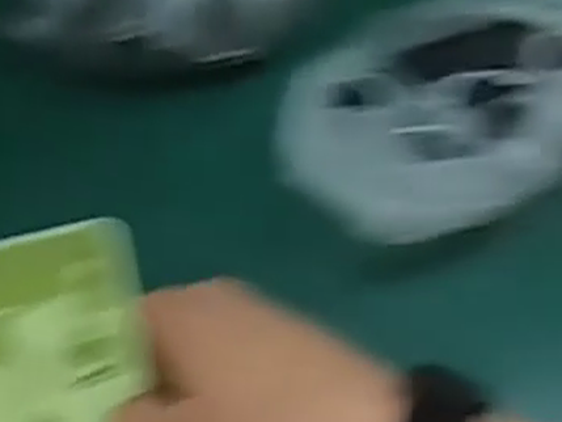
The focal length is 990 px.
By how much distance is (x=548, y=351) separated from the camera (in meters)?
0.44

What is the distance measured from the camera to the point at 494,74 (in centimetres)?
49.3

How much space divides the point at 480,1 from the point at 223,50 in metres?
0.13

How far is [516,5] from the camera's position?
0.48 m

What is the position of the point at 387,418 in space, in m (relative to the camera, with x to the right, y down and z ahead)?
(0.030, 0.059, 0.282)

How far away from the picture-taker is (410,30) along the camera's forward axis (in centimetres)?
49.4

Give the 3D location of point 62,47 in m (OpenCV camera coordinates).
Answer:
(-0.106, -0.079, 0.473)

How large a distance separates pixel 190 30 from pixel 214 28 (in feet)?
0.04

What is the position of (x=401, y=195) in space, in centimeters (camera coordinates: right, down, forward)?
(4.9, -0.6, 40.0)

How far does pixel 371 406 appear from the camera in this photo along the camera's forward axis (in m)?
0.28

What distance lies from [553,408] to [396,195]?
0.405ft

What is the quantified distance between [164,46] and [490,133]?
0.522 feet

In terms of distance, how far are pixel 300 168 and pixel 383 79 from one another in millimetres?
115

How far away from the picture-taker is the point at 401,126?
0.45 m

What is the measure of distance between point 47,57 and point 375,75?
0.531 ft

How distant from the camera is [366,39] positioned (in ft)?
1.62

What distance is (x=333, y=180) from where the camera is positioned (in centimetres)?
39.5

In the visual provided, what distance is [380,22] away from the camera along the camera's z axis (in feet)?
1.62
